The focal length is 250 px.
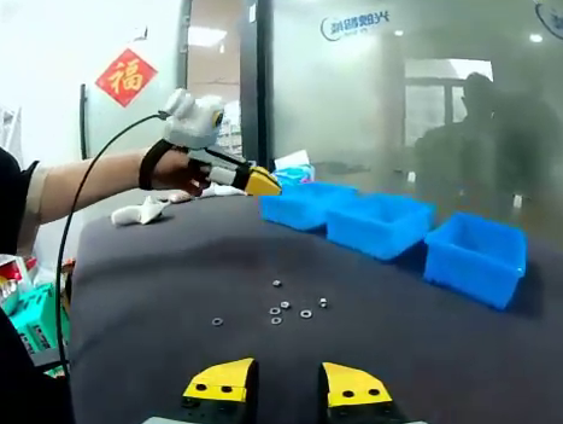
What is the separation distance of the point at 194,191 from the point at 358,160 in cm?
48.3

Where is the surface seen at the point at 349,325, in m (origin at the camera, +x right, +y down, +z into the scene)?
(0.056, 0.093, 0.192)

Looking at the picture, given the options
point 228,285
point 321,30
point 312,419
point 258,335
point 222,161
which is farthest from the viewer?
point 321,30

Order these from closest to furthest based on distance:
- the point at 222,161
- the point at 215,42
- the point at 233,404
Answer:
the point at 233,404 < the point at 222,161 < the point at 215,42

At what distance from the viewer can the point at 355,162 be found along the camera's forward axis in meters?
0.697

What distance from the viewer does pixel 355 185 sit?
0.712 m

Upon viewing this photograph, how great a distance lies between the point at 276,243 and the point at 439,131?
461 mm

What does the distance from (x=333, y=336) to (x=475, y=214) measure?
1.629 feet

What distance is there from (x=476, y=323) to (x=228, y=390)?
0.223 m

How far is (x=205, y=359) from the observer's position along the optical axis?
15.8 cm

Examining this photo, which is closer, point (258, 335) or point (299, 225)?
point (258, 335)

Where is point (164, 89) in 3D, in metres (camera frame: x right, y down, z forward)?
(-0.813, -0.874, 1.508)

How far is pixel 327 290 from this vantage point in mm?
247

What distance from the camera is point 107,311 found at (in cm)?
20.8

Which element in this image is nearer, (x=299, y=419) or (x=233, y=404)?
(x=233, y=404)

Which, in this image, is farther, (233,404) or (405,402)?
(405,402)

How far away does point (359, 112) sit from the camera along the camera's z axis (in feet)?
2.127

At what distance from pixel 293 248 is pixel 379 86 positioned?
1.672 ft

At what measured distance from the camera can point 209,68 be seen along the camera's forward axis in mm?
1638

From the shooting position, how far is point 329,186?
21.16 inches

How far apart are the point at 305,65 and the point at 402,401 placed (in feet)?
2.902

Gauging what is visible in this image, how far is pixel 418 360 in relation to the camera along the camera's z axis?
0.468 ft

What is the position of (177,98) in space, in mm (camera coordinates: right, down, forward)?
(-131, -148, 284)
